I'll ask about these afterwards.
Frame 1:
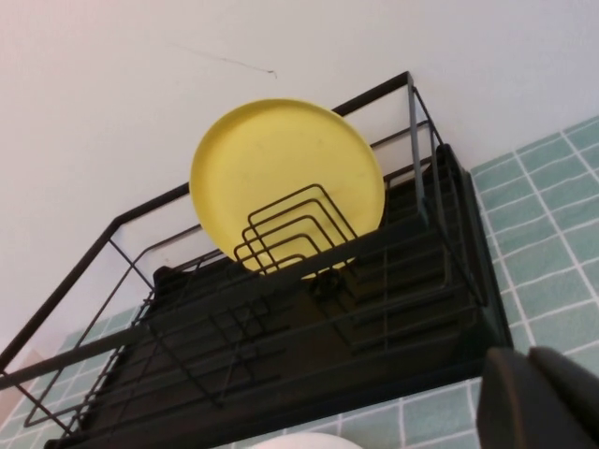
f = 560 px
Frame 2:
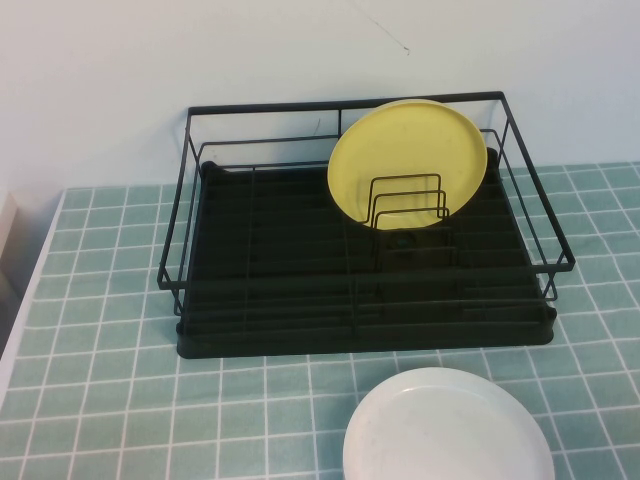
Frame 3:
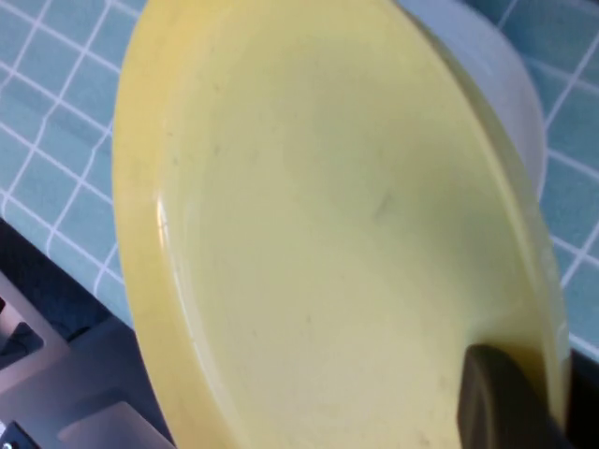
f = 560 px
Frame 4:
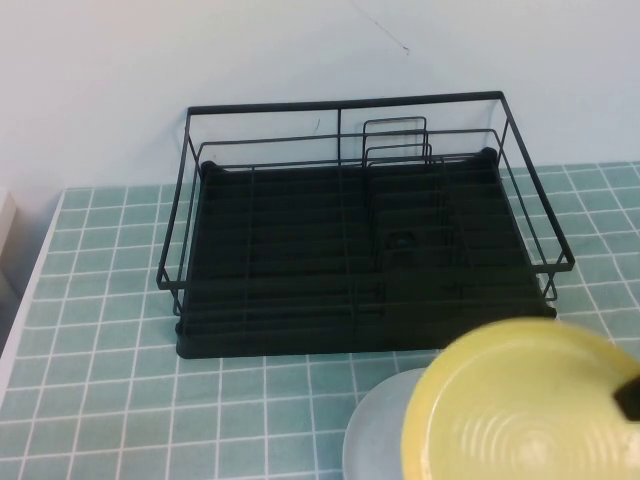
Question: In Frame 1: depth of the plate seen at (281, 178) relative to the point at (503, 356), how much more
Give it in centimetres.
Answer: 43.3 centimetres

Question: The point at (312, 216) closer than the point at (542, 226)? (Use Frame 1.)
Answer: no

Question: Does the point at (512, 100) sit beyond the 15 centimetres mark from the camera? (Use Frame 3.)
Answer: yes

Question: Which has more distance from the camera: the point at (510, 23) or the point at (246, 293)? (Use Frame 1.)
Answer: the point at (510, 23)

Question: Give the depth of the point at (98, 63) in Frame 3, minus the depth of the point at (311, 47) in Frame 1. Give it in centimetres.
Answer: -7.4 centimetres

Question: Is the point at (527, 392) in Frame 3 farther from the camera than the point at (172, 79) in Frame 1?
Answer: no

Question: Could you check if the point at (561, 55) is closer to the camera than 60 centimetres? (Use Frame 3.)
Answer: yes

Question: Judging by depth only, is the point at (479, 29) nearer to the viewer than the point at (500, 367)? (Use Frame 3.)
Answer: no

